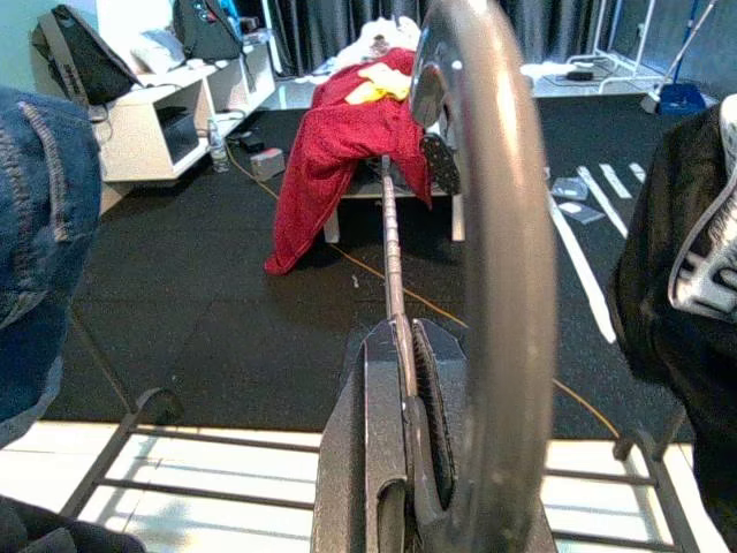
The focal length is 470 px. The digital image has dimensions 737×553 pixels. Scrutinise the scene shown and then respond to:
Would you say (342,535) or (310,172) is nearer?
(342,535)

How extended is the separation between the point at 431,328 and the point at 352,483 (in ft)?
0.11

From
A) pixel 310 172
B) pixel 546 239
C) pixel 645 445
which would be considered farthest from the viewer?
pixel 310 172

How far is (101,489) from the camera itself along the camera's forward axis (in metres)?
0.96

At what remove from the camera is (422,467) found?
63 millimetres

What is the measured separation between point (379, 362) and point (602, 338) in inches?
49.55

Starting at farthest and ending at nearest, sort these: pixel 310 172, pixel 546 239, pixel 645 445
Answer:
1. pixel 310 172
2. pixel 645 445
3. pixel 546 239

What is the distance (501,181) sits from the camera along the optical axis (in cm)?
5.8

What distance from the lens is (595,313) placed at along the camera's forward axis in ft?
4.11

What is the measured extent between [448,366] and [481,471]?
0.064 ft

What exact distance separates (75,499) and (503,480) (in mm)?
979

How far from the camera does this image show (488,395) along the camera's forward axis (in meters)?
0.06

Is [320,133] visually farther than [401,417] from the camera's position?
Yes

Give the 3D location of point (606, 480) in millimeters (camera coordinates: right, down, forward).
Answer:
(454, 394, 881)

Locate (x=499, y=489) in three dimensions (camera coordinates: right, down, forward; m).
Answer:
(0.017, 0.028, 0.060)

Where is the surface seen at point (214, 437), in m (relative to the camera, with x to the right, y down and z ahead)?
(-0.331, 0.363, 1.029)

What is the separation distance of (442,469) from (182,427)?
1145mm

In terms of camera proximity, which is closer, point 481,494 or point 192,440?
point 481,494

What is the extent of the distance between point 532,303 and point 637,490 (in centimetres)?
102.9

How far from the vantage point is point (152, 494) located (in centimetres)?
94.1

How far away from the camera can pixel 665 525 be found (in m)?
0.82

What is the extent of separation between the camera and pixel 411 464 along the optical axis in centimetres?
6.4

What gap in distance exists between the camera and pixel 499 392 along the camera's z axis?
5.9 cm
